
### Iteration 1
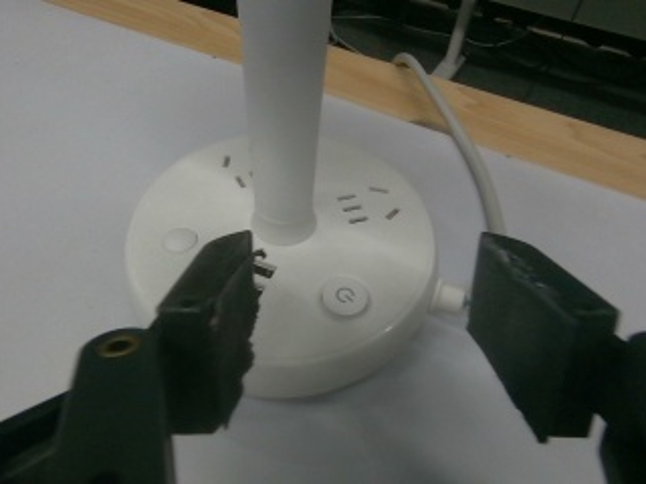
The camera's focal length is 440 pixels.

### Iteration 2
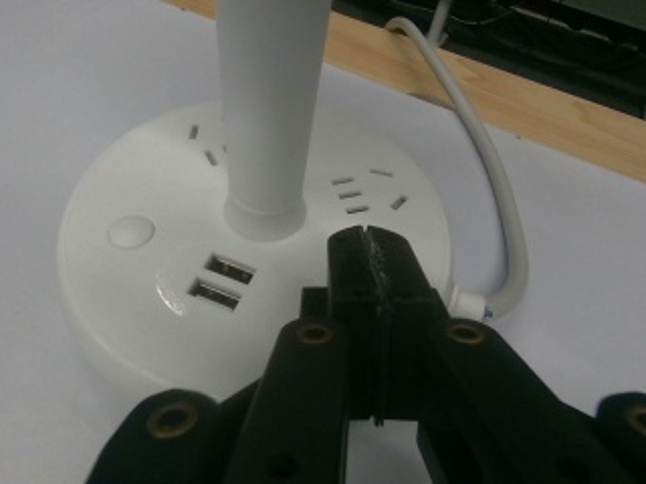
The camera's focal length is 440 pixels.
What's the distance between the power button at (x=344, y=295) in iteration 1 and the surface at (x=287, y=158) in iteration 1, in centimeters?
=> approximately 4.9 cm
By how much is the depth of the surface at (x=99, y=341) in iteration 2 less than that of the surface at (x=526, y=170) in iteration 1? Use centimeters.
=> 14.1 cm
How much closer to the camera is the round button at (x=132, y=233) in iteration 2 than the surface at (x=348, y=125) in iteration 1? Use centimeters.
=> 13.9 cm
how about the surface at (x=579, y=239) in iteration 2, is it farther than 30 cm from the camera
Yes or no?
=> no
